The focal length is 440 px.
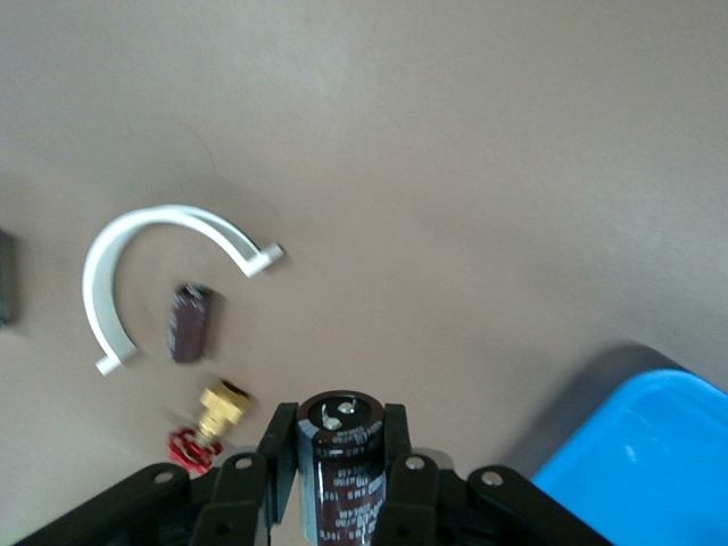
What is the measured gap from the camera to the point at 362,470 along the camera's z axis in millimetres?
138

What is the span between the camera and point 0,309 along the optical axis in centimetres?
40.1

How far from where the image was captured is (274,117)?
12.70 inches

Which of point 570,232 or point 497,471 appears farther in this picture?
point 570,232

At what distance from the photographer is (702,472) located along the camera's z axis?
1.132ft

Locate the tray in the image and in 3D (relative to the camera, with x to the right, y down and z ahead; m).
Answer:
(648, 455), at (0.224, 0.142, 0.348)

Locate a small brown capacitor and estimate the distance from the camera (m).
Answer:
(189, 324), 0.353 m

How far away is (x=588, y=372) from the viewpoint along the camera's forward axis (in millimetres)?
340

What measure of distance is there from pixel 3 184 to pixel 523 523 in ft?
1.513

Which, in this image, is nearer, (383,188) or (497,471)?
(497,471)

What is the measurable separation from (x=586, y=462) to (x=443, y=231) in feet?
0.737

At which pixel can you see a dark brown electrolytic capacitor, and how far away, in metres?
(340, 478), 0.137 metres

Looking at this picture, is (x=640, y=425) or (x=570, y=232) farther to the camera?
(x=640, y=425)

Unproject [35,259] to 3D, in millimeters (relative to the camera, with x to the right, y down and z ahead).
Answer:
(-295, -16, 389)

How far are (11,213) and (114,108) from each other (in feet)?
0.461

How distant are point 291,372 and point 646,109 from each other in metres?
0.327

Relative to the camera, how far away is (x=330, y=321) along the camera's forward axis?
36.1 cm

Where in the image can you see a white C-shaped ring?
(148, 274)

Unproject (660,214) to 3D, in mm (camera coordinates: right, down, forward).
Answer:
(202, -44, 301)

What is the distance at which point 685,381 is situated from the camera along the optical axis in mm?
298

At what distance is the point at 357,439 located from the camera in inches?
5.32
